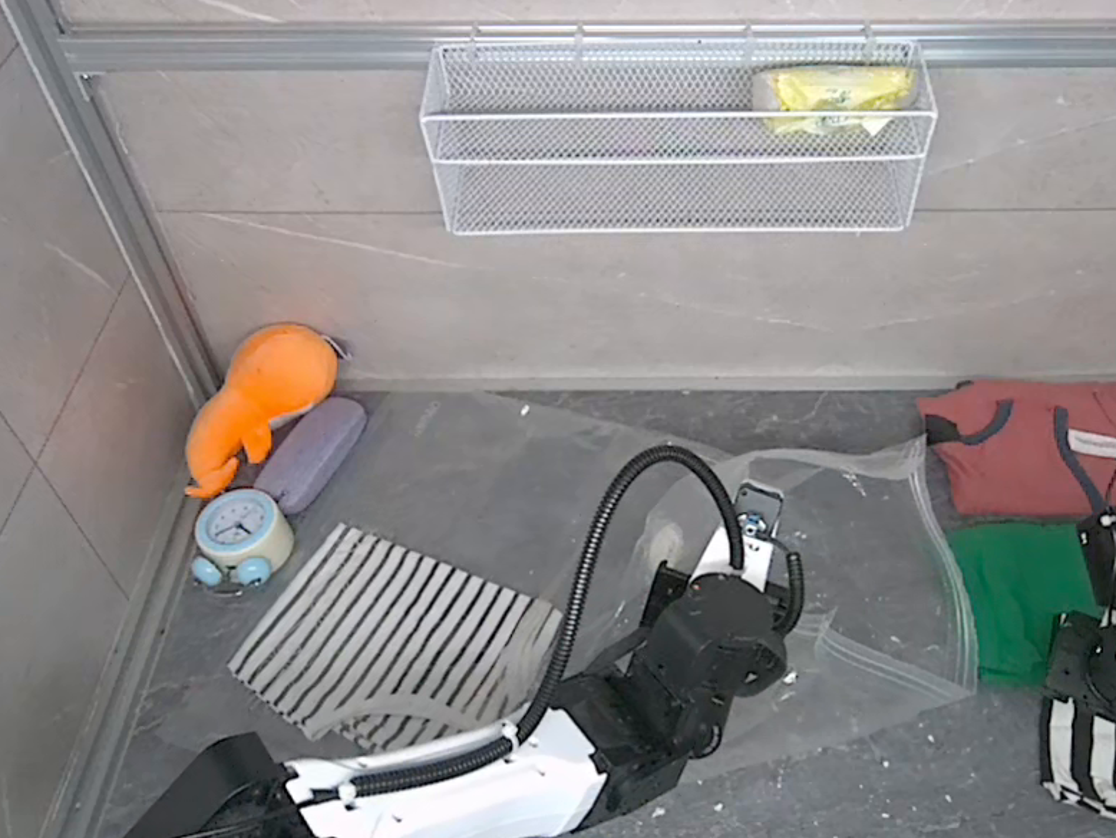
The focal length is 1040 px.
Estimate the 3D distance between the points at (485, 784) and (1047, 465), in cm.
80.6
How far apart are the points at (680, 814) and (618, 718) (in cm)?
31.7
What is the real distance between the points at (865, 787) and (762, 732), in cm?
18.9
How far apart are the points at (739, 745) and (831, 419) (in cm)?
49.3
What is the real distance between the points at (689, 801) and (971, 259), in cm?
64.9
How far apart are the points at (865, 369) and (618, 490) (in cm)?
72.4
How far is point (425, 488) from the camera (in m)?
1.132
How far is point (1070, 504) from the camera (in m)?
1.106
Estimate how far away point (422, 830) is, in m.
0.497
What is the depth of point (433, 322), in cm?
120.1
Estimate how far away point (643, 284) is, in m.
1.157
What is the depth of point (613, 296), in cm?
117.7
